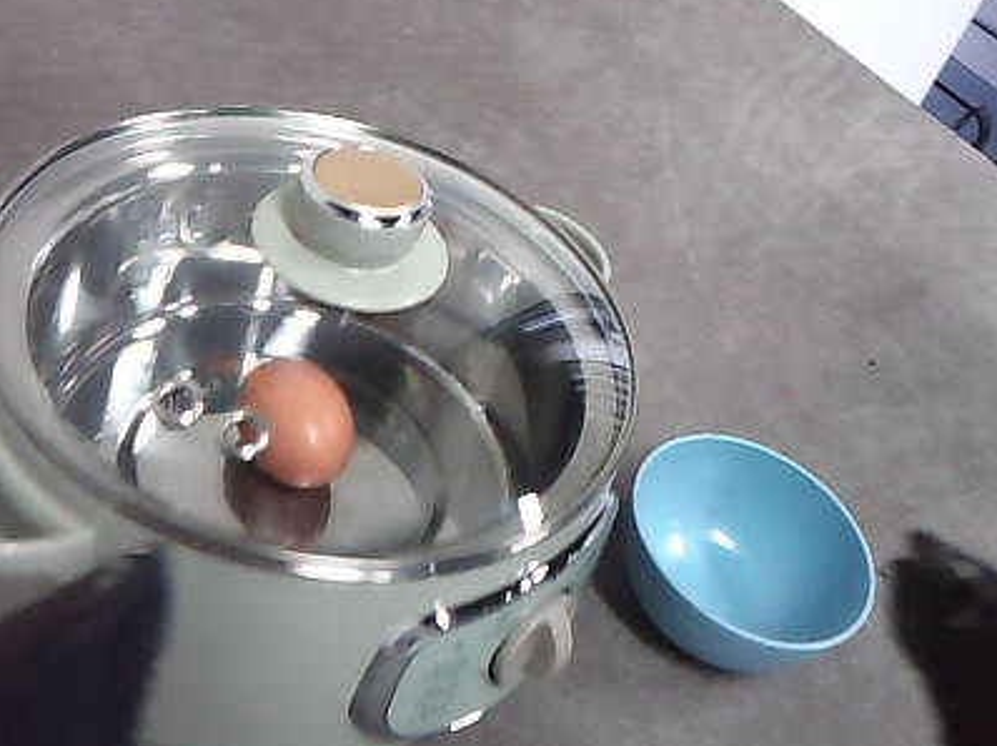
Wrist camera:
In photo terms, if a rope tied to the lid at x=186, y=249 is pulled leftwards, does the lid at x=186, y=249 move away from the centre or toward the centre? Answer: Away from the centre.
Suppose the picture is shown in a mirror. Does the lid at x=186, y=249 then appear on the left? Answer: No.
If the brown egg at x=304, y=411 were removed, would the number of items to the right of the gripper, from the camera's view, go down? Answer: No.
Reading the image line by line, starting at the top like a page of text, which of the lid at x=186, y=249 or the brown egg at x=304, y=411 comes later? Answer: The brown egg.
